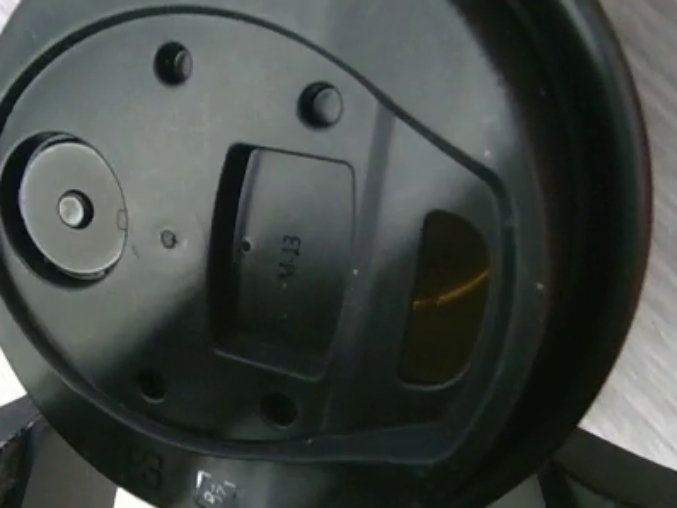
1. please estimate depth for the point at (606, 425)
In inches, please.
About 6.5in.
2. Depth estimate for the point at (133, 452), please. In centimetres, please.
It's about 8.4cm away.
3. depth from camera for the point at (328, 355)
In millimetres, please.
The depth is 74mm.
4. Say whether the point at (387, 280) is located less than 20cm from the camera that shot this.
Yes
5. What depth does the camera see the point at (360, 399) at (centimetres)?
Depth: 7.3cm.
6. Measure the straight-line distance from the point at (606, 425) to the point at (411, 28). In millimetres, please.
~134mm
